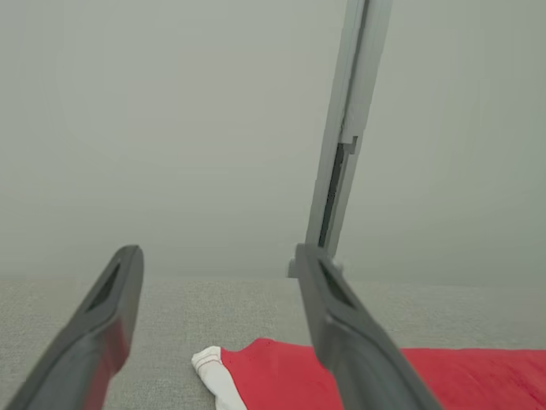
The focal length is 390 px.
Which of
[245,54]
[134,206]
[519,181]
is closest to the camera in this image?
[245,54]

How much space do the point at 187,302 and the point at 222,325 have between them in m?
0.06

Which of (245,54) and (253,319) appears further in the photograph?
(245,54)

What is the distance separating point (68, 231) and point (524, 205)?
36.69 inches

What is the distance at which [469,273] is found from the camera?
889 mm

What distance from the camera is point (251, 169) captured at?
75.3 centimetres

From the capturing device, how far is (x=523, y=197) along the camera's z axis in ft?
2.74

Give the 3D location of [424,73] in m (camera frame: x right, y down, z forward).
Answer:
(0.265, -0.231, 0.729)

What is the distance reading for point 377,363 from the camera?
7.1 cm

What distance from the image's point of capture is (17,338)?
1.051 feet

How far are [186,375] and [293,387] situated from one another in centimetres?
8.9

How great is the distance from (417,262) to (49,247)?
0.78 m

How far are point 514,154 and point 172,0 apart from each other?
69.5 centimetres

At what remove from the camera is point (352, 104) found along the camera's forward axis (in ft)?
2.42

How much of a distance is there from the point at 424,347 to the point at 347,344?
0.35m

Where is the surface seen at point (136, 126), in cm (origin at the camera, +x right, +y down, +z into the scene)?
(-24.9, -14.3, 69.1)

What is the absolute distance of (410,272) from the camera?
34.37 inches

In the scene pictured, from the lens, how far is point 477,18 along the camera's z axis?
0.71m

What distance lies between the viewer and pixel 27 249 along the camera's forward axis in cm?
73.4

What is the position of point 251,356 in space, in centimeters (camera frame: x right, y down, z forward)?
(-1.8, 13.0, 32.3)

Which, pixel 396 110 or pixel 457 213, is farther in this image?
pixel 457 213

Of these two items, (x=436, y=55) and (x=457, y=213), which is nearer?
(x=436, y=55)

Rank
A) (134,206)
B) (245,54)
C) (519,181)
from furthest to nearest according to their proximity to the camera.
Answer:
(519,181) > (134,206) > (245,54)
